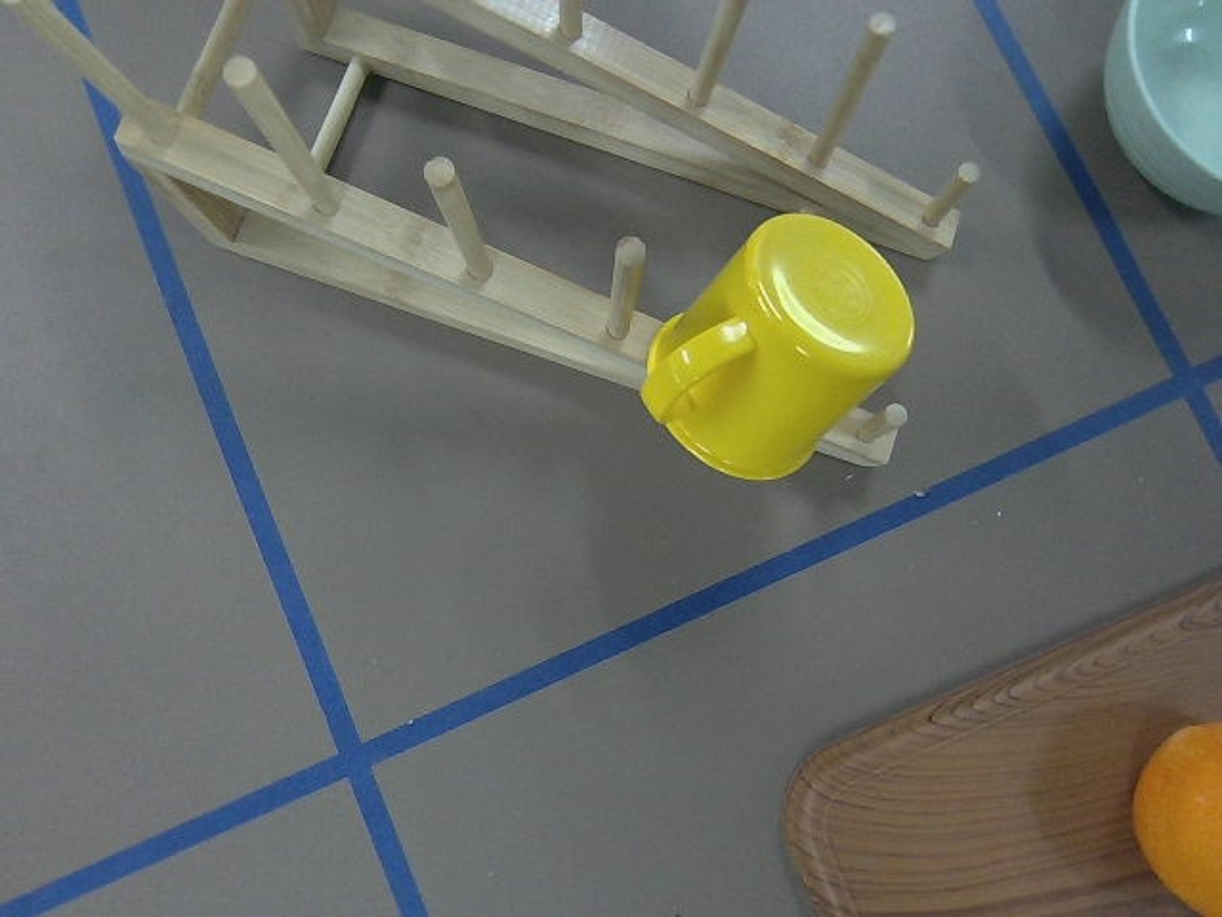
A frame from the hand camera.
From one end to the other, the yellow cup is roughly 9.5 cm.
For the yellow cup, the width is 6.5 cm.
